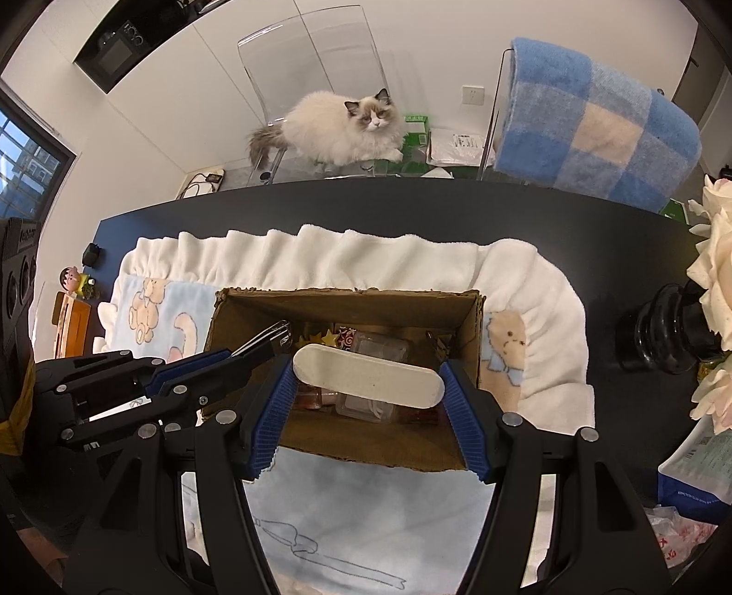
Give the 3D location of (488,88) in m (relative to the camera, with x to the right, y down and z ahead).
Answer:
(0.467, -0.789, 0.787)

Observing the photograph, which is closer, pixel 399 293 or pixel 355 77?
pixel 399 293

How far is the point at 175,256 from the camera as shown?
423 millimetres

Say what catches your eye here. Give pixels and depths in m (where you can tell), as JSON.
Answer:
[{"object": "white oblong bar", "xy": [369, 376], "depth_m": 0.114}, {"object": "clear plastic pack", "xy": [380, 348]}, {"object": "cat", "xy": [347, 127], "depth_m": 0.674}, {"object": "open cardboard box", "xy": [347, 293], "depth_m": 0.180}, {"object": "checked blue blanket", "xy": [597, 127]}, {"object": "black vase", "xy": [666, 334]}]

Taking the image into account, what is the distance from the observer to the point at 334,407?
0.28 metres

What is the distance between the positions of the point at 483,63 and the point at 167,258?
1113 mm

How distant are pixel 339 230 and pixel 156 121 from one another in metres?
1.66

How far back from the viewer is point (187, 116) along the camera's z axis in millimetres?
1070

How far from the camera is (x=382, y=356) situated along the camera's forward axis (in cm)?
28.3

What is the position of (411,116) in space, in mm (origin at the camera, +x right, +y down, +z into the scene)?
(192, -759, 1008)

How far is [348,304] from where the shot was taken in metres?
0.21

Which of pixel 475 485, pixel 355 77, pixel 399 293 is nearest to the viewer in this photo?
pixel 399 293

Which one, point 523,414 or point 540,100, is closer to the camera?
point 523,414

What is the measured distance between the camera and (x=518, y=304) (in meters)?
0.27

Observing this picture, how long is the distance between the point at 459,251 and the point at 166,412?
284 millimetres

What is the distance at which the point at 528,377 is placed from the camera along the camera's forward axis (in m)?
0.25

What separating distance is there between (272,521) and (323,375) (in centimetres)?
31.5

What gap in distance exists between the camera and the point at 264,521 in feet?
0.88
